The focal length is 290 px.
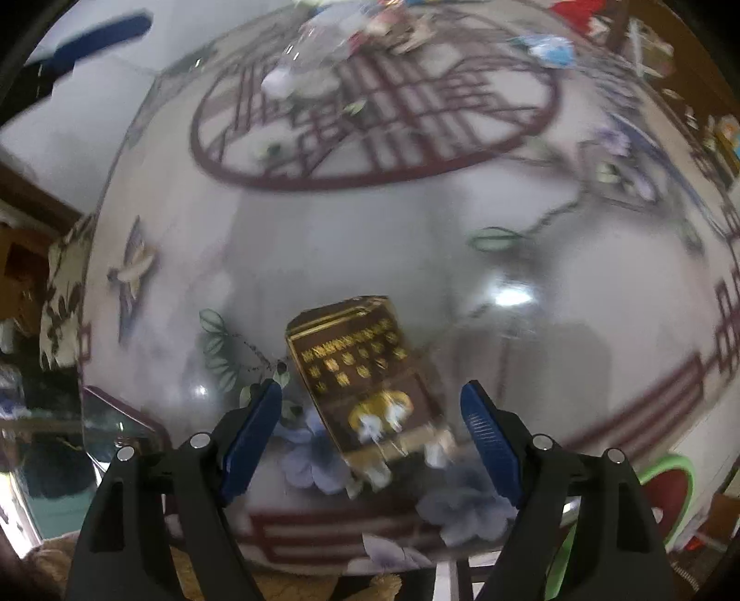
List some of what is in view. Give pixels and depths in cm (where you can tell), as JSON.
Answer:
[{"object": "flattened brown-and-gold carton", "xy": [366, 379], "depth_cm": 12.1}, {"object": "green-rimmed red bin", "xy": [671, 486]}]

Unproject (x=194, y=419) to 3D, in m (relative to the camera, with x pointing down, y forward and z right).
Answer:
(0.074, 0.159, -0.121)

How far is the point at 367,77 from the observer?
0.652ft

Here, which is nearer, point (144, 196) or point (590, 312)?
point (590, 312)

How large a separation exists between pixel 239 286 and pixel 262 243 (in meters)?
0.032

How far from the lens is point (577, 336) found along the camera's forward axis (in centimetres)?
13.0

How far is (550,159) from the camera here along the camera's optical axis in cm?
15.4

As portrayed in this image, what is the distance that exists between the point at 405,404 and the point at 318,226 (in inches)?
4.58

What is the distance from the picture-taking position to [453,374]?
0.139 metres

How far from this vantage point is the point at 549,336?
0.134m

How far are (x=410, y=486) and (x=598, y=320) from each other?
144 mm

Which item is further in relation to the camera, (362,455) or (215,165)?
(215,165)

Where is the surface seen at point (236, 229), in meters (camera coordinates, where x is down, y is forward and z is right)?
(-0.059, 0.182, -0.096)

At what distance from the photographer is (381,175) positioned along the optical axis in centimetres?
17.0

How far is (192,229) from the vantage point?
0.630 feet

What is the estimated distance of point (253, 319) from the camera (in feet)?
0.540

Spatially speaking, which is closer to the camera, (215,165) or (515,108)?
(515,108)

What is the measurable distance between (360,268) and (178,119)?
1.172ft
